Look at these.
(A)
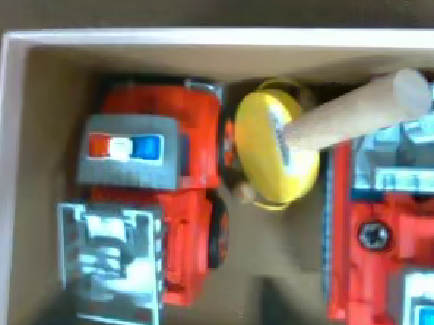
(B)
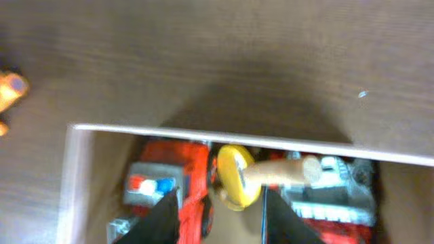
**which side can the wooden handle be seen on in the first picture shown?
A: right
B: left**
A

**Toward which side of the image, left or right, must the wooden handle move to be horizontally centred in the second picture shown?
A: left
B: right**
A

